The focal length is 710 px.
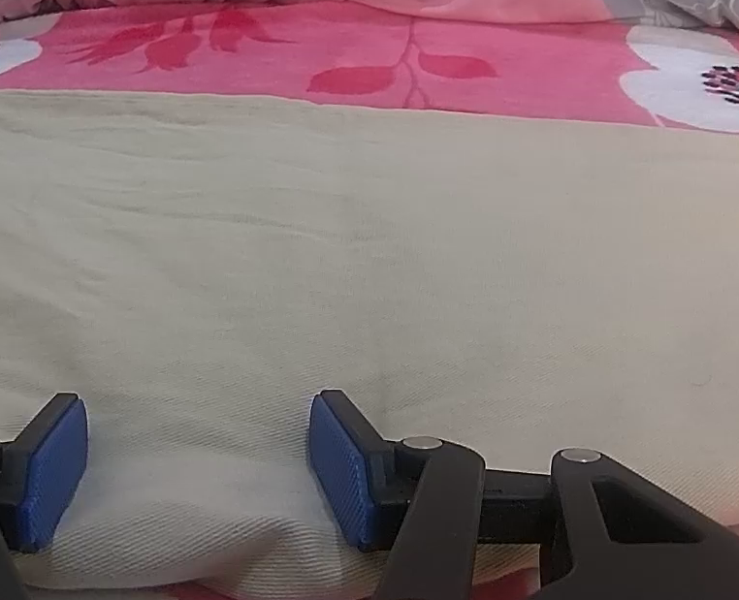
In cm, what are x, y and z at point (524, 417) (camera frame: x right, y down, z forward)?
(3.6, 2.7, 16.5)

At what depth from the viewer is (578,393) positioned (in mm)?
172

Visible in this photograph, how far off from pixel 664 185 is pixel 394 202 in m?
0.12

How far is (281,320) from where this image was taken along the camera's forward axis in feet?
0.63

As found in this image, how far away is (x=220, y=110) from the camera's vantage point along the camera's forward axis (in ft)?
1.00

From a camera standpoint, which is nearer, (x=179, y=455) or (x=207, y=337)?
(x=179, y=455)

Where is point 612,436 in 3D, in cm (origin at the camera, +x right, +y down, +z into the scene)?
(5.6, 3.1, 15.7)

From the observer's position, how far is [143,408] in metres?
0.16

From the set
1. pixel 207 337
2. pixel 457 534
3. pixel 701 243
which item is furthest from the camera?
pixel 701 243

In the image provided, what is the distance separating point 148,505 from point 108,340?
0.06 m

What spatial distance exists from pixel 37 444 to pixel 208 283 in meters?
0.11

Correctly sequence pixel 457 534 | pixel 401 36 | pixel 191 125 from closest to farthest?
pixel 457 534, pixel 191 125, pixel 401 36

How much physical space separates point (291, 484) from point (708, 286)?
0.15 m

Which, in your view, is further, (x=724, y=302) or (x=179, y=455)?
(x=724, y=302)

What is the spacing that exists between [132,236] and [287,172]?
0.220 feet

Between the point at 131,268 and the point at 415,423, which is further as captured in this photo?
the point at 131,268

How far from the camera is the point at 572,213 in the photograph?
0.25 meters

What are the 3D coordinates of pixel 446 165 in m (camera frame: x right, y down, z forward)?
(0.030, -0.051, 0.275)

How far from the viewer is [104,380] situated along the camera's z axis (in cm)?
16.6

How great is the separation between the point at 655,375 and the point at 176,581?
0.12 metres

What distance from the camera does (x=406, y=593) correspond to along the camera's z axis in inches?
2.73

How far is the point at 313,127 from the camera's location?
0.30 m

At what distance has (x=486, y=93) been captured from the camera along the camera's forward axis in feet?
1.25
